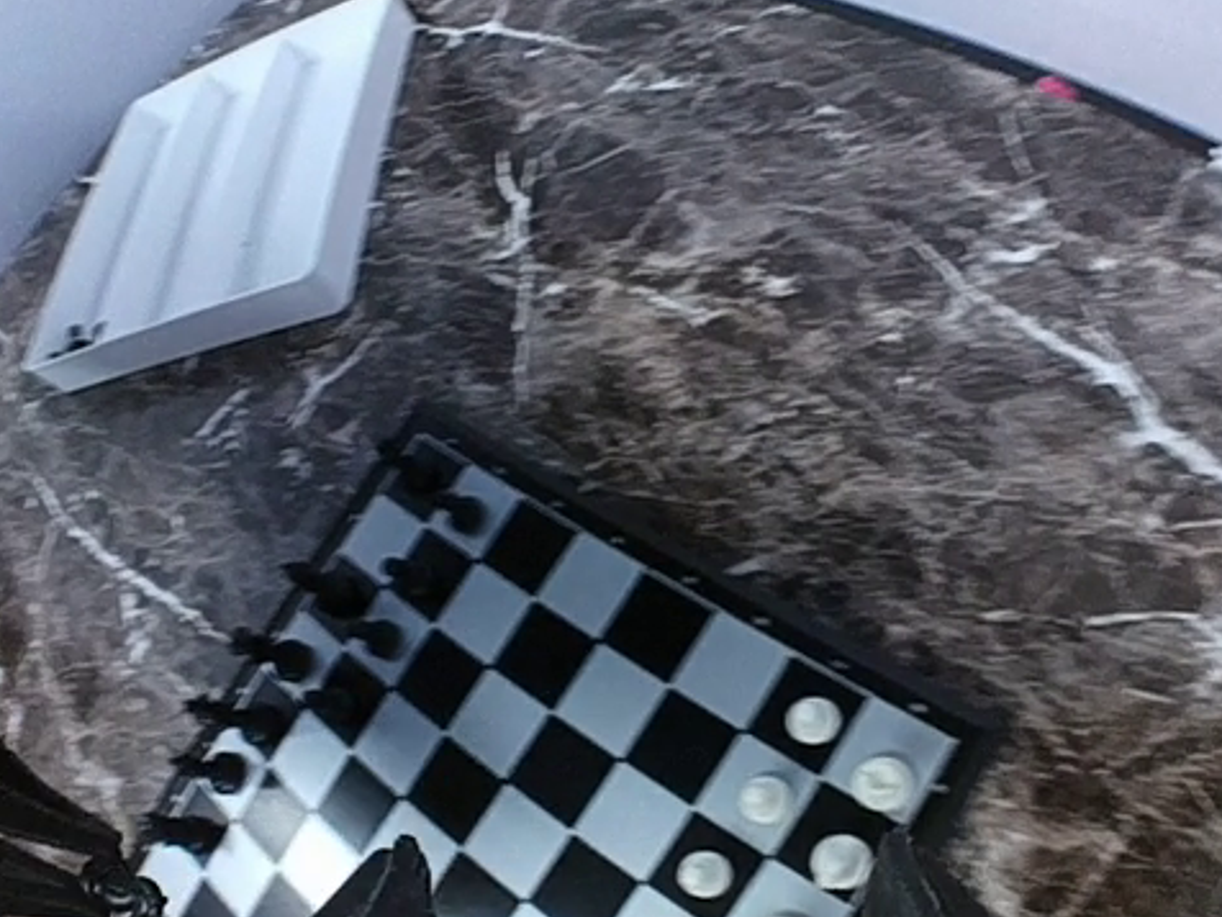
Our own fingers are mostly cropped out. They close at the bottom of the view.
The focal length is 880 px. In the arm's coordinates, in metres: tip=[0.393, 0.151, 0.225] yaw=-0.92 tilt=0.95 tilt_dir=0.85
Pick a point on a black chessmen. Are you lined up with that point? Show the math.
Black chessmen: pixel (342, 589)
Going straight down, the gripper lands at: (806, 873)
Offset right in the picture ≈ -0.187 m
Offset up in the picture ≈ 0.114 m
Picture right, in the arm's axes = (cos(yaw), sin(yaw)) = (cos(-0.92), sin(-0.92)) = (0.606, -0.796)
Picture up, in the arm's axes = (-sin(yaw), cos(yaw)) = (0.796, 0.606)
Move = offset right × picture right + offset up × picture up = -0.187 × (0.606, -0.796) + 0.114 × (0.796, 0.606) = (-0.023, 0.218) m
Goal = tip + move = (0.393, 0.151) + (-0.023, 0.218) = (0.370, 0.369) m
Distance to move = √((-0.023)² + 0.218²) = 0.219 m
Lined up (within 0.02 m)? 0.219 ≥ 0.02, so no
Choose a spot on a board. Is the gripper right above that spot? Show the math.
Board: pixel (581, 697)
Going straight down, the gripper lands at: (806, 873)
Offset right in the picture ≈ -0.080 m
Offset up in the picture ≈ 0.066 m
Picture right, in the arm's axes = (cos(yaw), sin(yaw)) = (cos(-0.92), sin(-0.92)) = (0.606, -0.796)
Picture up, in the arm's axes = (-sin(yaw), cos(yaw)) = (0.796, 0.606)
Move = offset right × picture right + offset up × picture up = -0.080 × (0.606, -0.796) + 0.066 × (0.796, 0.606) = (0.004, 0.104) m
Goal = tip + move = (0.393, 0.151) + (0.004, 0.104) = (0.397, 0.255) m
Distance to move = √(0.004² + 0.104²) = 0.104 m
Lined up (within 0.02 m)? 0.104 ≥ 0.02, so no
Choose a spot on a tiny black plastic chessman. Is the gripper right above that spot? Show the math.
Tiny black plastic chessman: pixel (263, 723)
Going straight down, the gripper lands at: (806, 873)
Offset right in the picture ≈ -0.224 m
Offset up in the picture ≈ 0.055 m
Picture right, in the arm's axes = (cos(yaw), sin(yaw)) = (cos(-0.92), sin(-0.92)) = (0.606, -0.796)
Picture up, in the arm's axes = (-sin(yaw), cos(yaw)) = (0.796, 0.606)
Move = offset right × picture right + offset up × picture up = -0.224 × (0.606, -0.796) + 0.055 × (0.796, 0.606) = (-0.092, 0.212) m
Goal = tip + move = (0.393, 0.151) + (-0.092, 0.212) = (0.301, 0.363) m
Distance to move = √((-0.092)² + 0.212²) = 0.231 m
Lined up (within 0.02 m)? 0.231 ≥ 0.02, so no
